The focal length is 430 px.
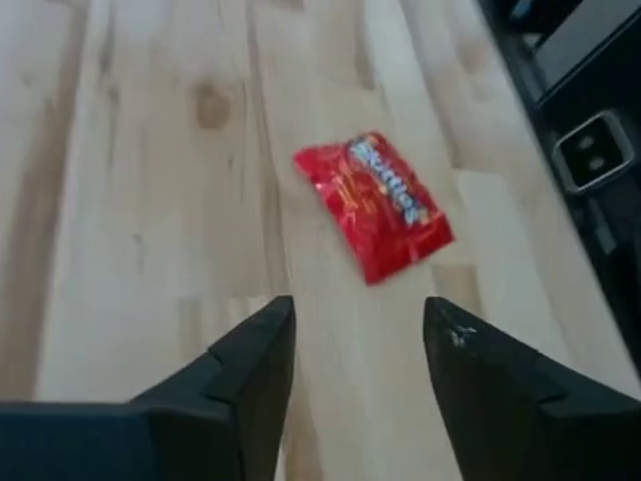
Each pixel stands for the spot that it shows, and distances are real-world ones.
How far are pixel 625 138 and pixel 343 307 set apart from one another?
0.734 feet

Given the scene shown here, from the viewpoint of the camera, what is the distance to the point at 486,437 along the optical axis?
0.073 meters

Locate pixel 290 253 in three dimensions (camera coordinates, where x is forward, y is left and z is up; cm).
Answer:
(21.4, 1.5, -0.6)

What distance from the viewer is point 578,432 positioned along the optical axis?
0.052 m

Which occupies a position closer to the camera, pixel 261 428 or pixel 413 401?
pixel 261 428

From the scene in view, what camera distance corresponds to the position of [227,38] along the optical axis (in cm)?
26.7

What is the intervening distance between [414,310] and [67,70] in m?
0.213

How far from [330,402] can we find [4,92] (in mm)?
203

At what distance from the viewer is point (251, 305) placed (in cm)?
19.4

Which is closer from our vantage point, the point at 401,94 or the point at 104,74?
the point at 104,74

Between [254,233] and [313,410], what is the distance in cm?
8.6

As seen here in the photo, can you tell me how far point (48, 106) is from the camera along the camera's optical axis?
0.203m

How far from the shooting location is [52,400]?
152mm

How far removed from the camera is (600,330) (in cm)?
26.8

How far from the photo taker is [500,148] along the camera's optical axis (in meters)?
0.317

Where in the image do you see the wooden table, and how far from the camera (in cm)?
(135, 199), 19.7 cm

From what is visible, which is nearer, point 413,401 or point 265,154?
point 413,401

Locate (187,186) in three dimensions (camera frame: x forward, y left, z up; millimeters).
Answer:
(210, 64, 26)
